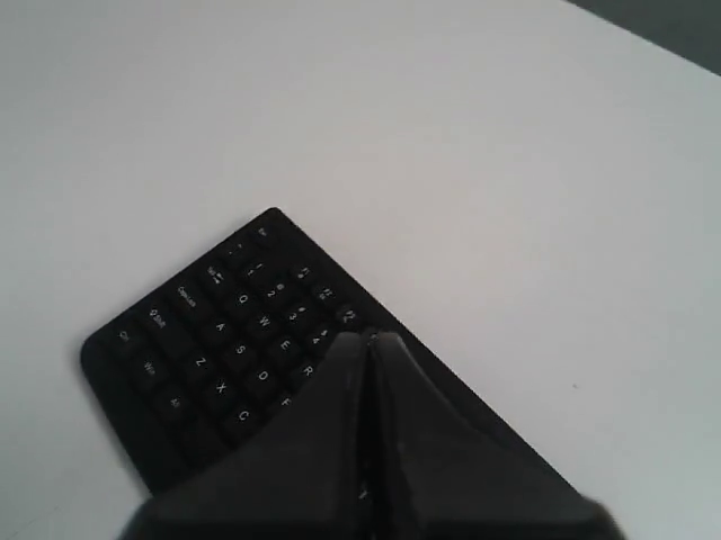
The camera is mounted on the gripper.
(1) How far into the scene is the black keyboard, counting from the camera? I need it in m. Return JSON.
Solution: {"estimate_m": 0.288}
